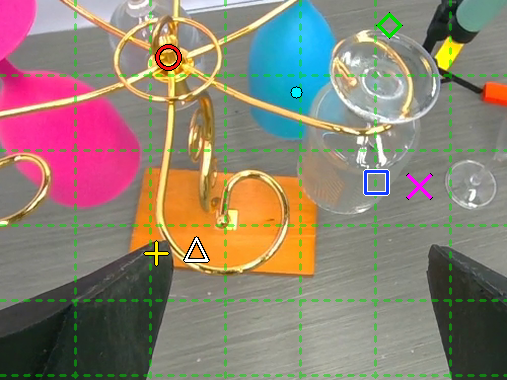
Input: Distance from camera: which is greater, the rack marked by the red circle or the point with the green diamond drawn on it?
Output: point with the green diamond drawn on it
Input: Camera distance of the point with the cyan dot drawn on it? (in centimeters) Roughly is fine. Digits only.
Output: 34
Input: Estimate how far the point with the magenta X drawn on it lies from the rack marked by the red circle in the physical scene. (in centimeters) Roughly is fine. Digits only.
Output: 41
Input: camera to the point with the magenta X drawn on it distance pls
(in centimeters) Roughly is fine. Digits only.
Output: 55
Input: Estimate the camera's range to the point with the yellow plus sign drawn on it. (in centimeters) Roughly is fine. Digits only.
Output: 14
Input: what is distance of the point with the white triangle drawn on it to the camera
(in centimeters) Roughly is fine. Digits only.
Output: 51
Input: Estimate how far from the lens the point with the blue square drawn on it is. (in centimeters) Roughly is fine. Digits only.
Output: 27
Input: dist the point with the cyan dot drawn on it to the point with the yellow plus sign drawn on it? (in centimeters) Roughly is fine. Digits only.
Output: 23
